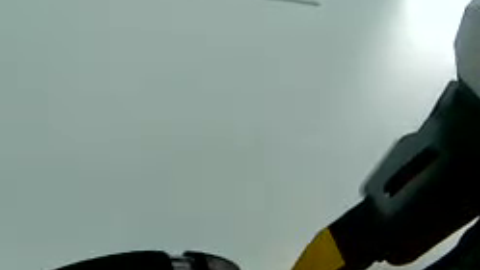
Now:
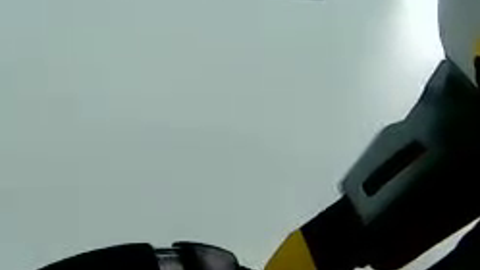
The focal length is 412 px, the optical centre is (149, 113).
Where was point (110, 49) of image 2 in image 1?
[107, 43]
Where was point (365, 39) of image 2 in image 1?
[361, 48]
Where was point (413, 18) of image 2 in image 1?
[410, 29]
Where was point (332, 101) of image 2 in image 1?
[326, 109]
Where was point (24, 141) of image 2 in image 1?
[16, 133]
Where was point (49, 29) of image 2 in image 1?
[46, 19]
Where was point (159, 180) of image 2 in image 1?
[150, 180]
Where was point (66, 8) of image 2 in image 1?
out of view
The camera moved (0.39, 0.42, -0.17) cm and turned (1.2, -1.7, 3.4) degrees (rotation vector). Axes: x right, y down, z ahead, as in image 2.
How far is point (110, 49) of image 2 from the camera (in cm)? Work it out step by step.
In image 1: (107, 43)
Lens distortion: small
With the camera's turn undone = (107, 43) rotated by (-1.2, 1.7, -3.4) degrees = (116, 54)
Disparity in x = 116 - 110 = 6 px, too small to triangulate
Depth by eye ≈ 32.0 cm
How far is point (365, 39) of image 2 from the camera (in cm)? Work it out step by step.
In image 1: (361, 48)
Lens distortion: too large to triangulate
Depth by eye ≈ 41.3 cm
